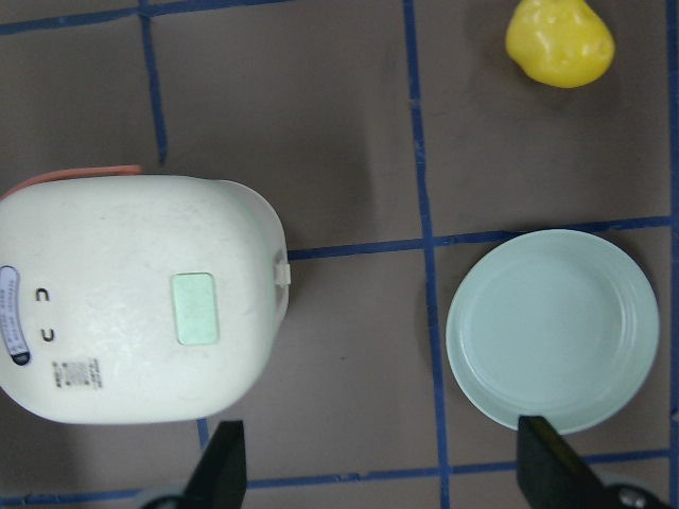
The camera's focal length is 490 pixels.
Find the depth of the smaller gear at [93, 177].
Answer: Not found.
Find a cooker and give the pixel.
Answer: [139, 298]
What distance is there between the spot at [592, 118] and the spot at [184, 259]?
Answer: ~38.6 centimeters.
